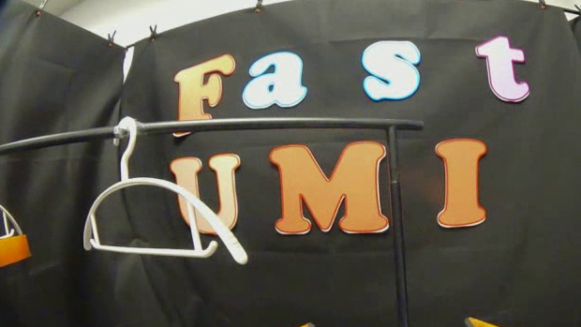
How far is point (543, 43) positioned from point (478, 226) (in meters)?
0.953

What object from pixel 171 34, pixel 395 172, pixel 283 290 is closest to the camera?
pixel 395 172

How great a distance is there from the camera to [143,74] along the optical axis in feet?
4.196

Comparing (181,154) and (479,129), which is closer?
(479,129)

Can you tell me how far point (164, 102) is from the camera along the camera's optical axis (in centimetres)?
125.5

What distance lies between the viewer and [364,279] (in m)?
0.945

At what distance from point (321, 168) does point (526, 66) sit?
0.936 m

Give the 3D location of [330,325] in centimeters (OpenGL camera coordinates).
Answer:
(11.0, -69.1, -97.1)

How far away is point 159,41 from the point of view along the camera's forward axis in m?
1.313

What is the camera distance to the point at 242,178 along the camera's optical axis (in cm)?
107.8

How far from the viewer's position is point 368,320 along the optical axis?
92.7 centimetres

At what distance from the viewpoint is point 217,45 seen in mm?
1223

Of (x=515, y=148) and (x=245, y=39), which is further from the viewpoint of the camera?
(x=245, y=39)

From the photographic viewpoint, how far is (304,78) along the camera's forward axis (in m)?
1.079

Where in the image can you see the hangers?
[154, 217]

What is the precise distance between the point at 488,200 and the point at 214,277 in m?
1.100

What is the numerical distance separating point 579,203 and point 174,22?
2114mm

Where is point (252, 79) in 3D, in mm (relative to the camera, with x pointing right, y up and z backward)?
(-167, 375, -1145)
